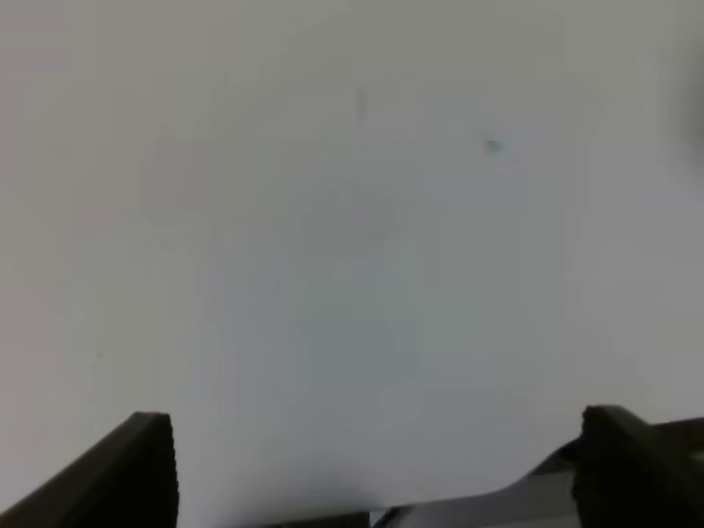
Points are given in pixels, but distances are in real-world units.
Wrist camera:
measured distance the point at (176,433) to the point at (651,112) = 11.7 in.
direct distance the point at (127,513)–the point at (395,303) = 10.0 in.
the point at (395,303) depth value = 13.7 in.
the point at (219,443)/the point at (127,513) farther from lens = The point at (219,443).
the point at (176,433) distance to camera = 13.5 in.
